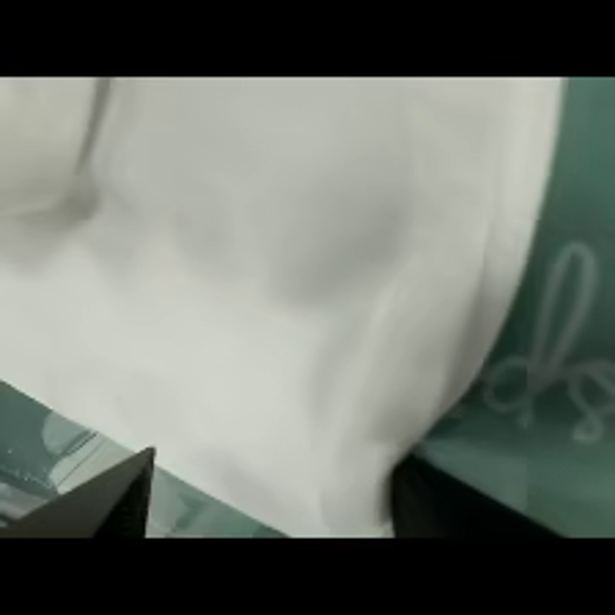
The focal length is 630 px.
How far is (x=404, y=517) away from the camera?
0.180 meters

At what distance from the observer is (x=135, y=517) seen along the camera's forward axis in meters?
0.173

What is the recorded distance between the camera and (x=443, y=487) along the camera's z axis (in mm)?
161

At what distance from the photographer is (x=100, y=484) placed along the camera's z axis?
16.1cm

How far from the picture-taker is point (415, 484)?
0.169 m

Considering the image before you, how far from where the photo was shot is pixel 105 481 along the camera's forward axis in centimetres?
16.4

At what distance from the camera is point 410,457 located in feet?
0.634

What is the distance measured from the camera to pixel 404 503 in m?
0.177
